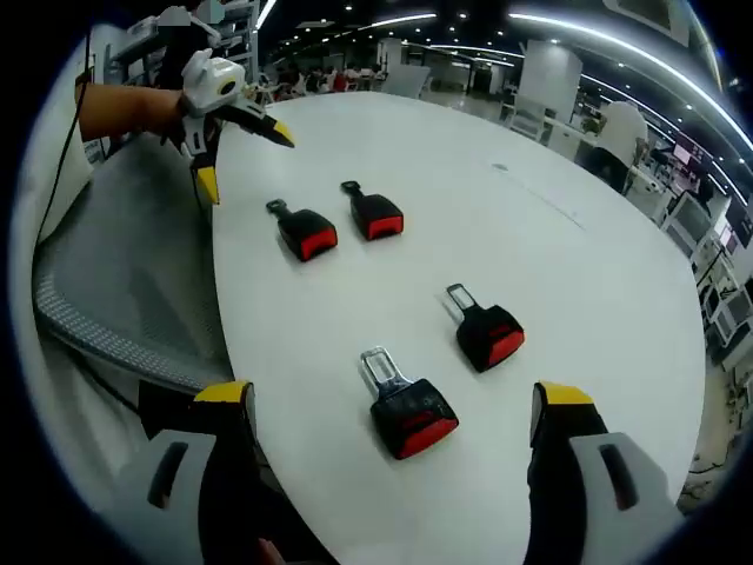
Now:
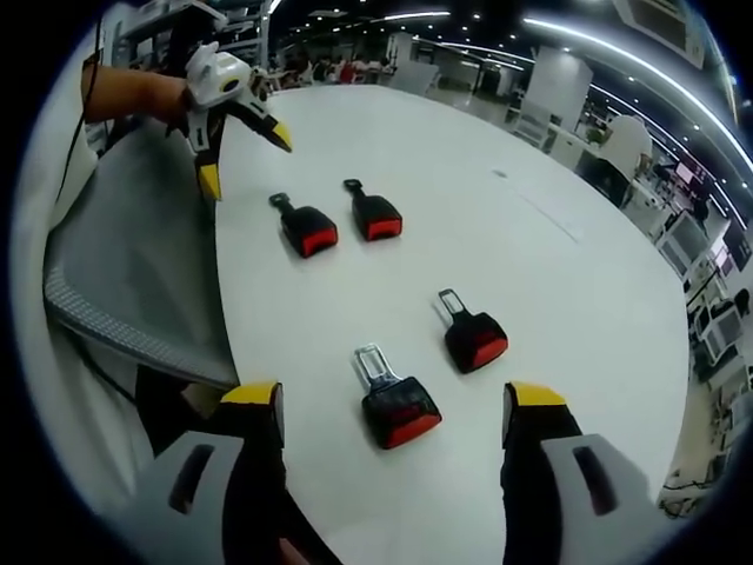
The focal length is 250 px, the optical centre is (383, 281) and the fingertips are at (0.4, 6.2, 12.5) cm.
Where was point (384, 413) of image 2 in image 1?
[395, 419]
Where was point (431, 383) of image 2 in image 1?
[444, 384]
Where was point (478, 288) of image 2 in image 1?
[486, 282]
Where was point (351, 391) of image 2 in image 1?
[358, 398]
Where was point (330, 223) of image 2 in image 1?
[328, 224]
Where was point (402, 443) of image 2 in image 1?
[417, 451]
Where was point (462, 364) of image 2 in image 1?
[478, 362]
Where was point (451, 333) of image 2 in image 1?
[463, 330]
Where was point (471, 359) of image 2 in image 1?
[486, 356]
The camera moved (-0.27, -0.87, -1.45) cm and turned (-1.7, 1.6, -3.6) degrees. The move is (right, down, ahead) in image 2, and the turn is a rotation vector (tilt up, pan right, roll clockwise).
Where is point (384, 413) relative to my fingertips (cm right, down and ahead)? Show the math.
In image 1: (395, 419)
Lens distortion: too large to triangulate
Estimated depth ≈ 16.9 cm
Right of the camera ≈ 0.1 cm
Down from the camera ≈ 9.9 cm
Offset = (right, down, depth) - fingertips = (0.1, 9.9, 16.9) - (0.4, 6.2, 12.5) = (-0.3, 3.7, 4.4) cm
Between the fingers? no
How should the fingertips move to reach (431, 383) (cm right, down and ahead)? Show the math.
In image 1: (444, 384)
Lens distortion: small
Without the rotation = (444, 384) rotated by (1.7, -1.6, 3.6) degrees = (430, 378)
Disparity in y = 378 - 383 = -5 px, too small to triangulate
Estimated depth ≈ 21.5 cm
Right of the camera ≈ 4.5 cm
Down from the camera ≈ 9.4 cm
Offset = (right, down, depth) - fingertips = (4.5, 9.4, 21.5) - (0.4, 6.2, 12.5) = (4.1, 3.2, 9.0) cm
Between the fingers? no
